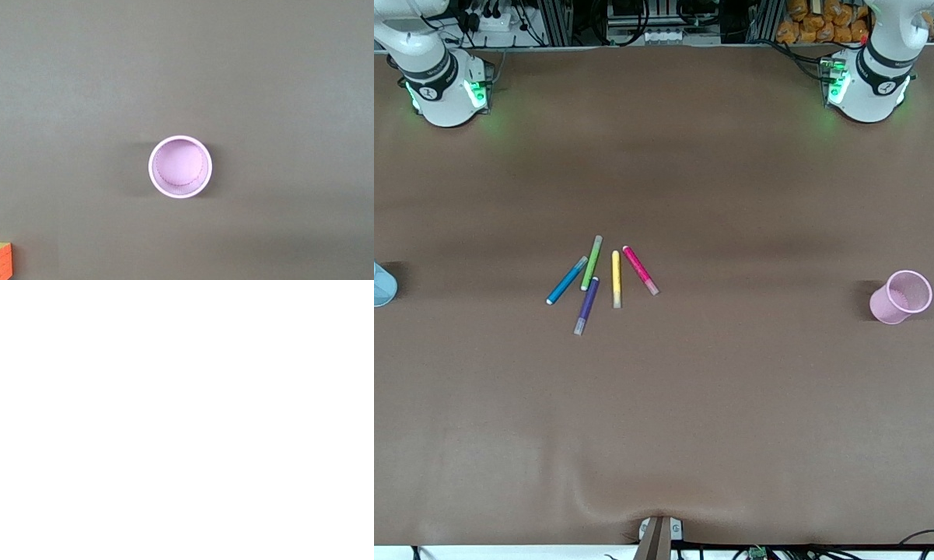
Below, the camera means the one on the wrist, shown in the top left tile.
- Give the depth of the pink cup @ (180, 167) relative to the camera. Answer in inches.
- 24.2 inches
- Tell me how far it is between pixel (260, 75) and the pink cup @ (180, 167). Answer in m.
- 0.199 metres
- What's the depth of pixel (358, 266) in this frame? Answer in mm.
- 638 millimetres
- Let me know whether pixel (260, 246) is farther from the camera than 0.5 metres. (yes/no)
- yes
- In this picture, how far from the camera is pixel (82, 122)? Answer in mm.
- 619 millimetres
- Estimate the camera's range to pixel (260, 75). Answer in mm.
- 629 millimetres
